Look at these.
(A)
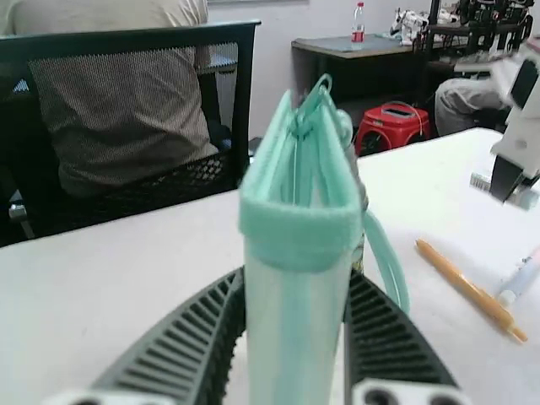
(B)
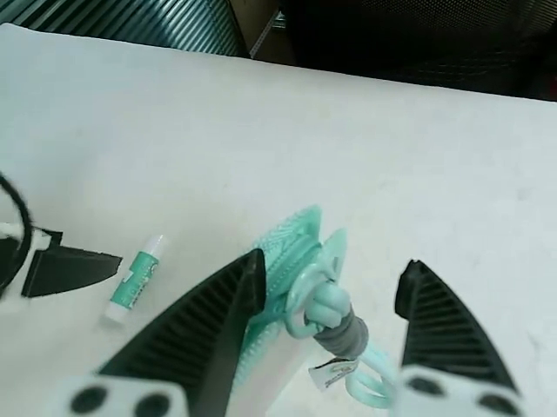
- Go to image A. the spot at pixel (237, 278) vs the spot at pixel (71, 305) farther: the spot at pixel (71, 305)
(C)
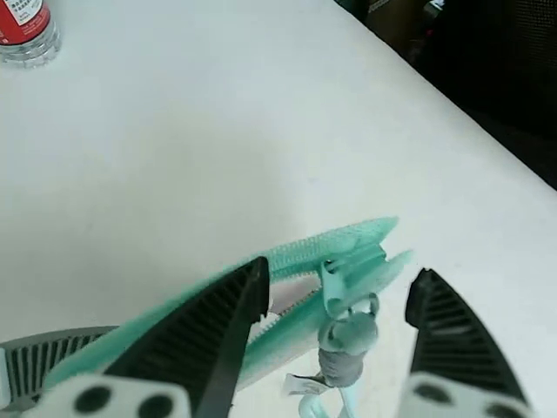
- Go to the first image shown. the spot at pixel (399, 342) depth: 4.5 inches
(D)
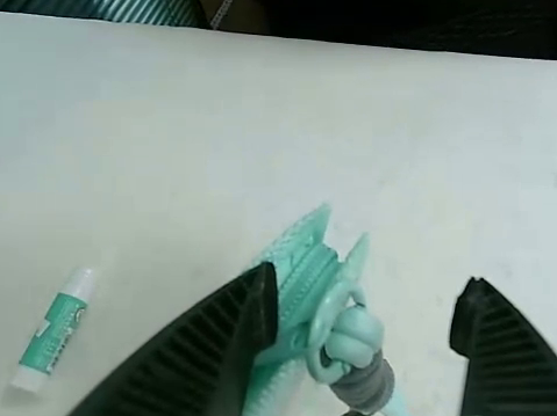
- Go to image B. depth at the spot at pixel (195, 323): 3.9 inches
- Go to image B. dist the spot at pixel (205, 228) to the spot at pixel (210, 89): 5.7 inches
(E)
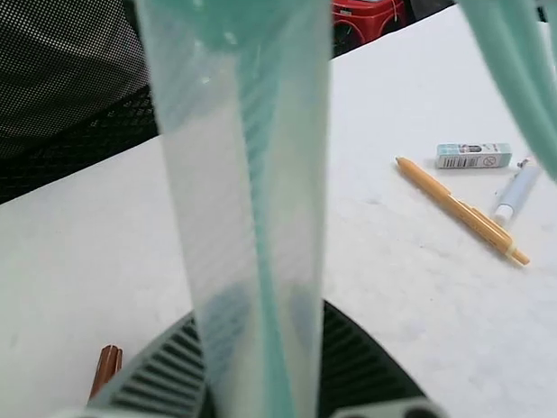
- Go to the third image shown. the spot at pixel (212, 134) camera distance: 14.4 inches
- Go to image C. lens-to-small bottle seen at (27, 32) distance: 13.6 inches
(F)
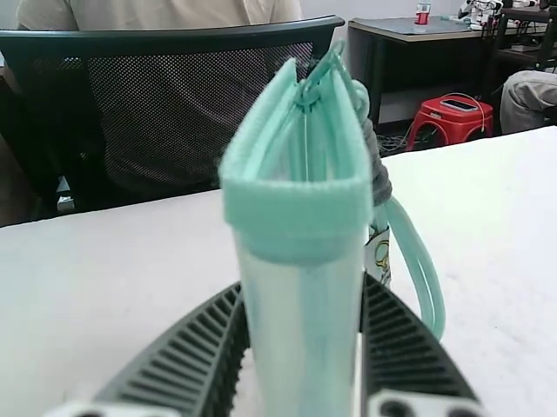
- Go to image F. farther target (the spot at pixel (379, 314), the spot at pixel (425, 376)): the spot at pixel (379, 314)
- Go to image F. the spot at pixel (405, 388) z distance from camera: 3.3 inches
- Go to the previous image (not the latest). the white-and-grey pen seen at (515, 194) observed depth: 11.1 inches
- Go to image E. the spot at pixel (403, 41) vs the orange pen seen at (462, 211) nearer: the orange pen seen at (462, 211)
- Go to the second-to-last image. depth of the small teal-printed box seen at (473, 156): 11.9 inches
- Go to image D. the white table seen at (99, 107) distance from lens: 14.3 inches
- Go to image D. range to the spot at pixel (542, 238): 11.2 inches
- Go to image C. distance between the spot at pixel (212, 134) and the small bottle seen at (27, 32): 7.2 inches
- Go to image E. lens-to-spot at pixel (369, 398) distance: 3.8 inches
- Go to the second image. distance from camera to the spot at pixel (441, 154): 12.9 inches
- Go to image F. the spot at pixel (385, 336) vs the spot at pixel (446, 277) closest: the spot at pixel (385, 336)
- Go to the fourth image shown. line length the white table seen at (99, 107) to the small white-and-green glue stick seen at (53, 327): 5.9 inches
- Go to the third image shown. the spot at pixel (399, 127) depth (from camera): 15.5 inches
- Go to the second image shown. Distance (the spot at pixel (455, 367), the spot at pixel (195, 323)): 2.3 inches
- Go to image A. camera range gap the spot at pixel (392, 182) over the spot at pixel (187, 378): 13.5 inches
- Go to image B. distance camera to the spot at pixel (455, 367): 3.3 inches
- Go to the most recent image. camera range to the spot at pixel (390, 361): 3.7 inches
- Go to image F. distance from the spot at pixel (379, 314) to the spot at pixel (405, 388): 1.1 inches
